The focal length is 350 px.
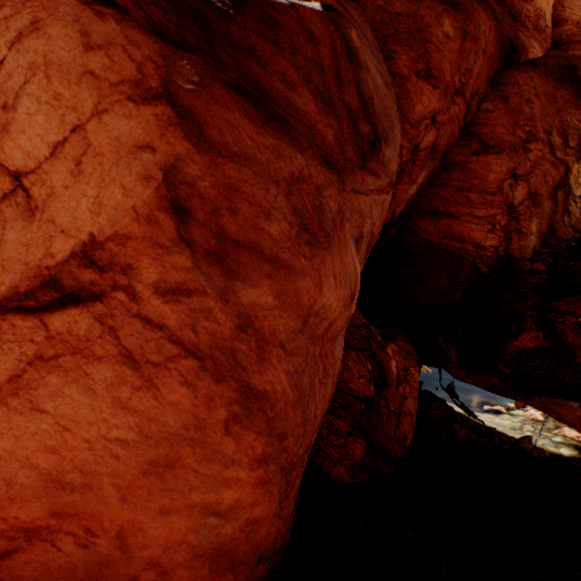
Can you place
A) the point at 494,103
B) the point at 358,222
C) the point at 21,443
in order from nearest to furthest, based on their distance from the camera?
the point at 21,443 < the point at 358,222 < the point at 494,103

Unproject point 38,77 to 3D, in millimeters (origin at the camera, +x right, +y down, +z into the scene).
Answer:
(-4829, -4053, 6677)

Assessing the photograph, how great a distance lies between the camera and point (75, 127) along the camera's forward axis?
6645 millimetres

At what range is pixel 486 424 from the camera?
39.2 metres

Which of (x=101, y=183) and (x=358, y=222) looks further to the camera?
(x=358, y=222)

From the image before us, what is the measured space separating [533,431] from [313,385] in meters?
44.3

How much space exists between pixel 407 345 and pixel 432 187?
7.84 m

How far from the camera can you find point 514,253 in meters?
17.2

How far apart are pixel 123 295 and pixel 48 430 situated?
2.62m

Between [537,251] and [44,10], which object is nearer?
[44,10]

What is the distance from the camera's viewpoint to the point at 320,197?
9064mm

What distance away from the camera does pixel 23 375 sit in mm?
5680

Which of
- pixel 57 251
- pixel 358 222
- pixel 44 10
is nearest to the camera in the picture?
pixel 57 251

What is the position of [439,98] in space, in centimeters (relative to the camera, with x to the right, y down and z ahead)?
(635, -814, 1561)

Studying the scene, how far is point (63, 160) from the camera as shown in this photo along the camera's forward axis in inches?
258

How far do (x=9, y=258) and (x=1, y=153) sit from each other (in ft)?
6.86

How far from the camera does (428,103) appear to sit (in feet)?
50.9

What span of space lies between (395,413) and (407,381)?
165cm

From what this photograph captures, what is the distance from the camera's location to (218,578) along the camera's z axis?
6772mm

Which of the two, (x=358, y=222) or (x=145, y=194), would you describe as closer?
(x=145, y=194)

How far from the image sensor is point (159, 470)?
20.0ft

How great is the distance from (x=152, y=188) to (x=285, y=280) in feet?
10.5

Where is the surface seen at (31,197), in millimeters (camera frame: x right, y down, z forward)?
(-4945, -1761, 6526)
